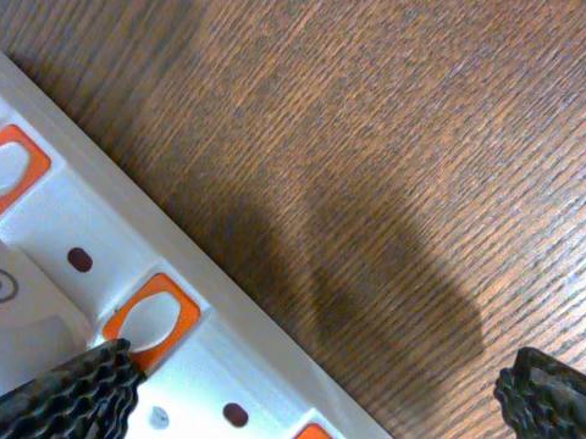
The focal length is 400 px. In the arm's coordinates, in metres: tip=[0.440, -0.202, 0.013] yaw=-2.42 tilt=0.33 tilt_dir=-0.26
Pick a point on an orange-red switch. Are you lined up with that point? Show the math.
Orange-red switch: at (158, 316)
Going straight down, the gripper lands at: (336, 327)
Error right in the picture ≈ -0.041 m
Error up in the picture ≈ 0.009 m
Picture right, in the arm's axes = (cos(yaw), sin(yaw)) = (cos(-2.42), sin(-2.42)) = (-0.751, -0.661)
Picture up, in the arm's axes = (-sin(yaw), cos(yaw)) = (0.661, -0.751)
Move = error right · picture right + error up · picture up = -0.041 · (-0.751, -0.661) + 0.009 · (0.661, -0.751) = (0.037, 0.020) m
New position = tip + move = (0.440, -0.202) + (0.037, 0.020) = (0.477, -0.182) m
Distance to move = √(0.037² + 0.020²) = 0.042 m
Lined up (within 0.02 m)? 0.042 ≥ 0.02, so no
